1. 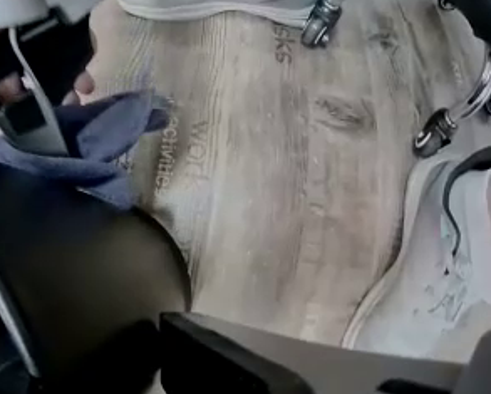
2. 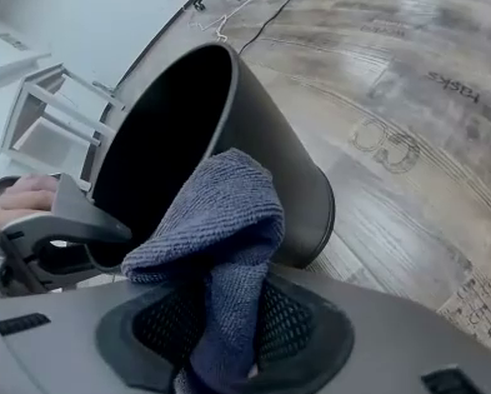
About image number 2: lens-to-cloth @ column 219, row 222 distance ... 2.9 in
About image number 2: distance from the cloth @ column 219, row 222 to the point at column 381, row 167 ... 11.4 in
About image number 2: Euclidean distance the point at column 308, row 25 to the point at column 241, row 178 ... 25.7 in
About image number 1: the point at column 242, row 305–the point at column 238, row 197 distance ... 4.8 in
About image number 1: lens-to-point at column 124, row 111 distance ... 6.4 in
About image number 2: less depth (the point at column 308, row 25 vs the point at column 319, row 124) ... the point at column 319, row 124
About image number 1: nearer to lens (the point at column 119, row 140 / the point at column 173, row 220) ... the point at column 119, row 140
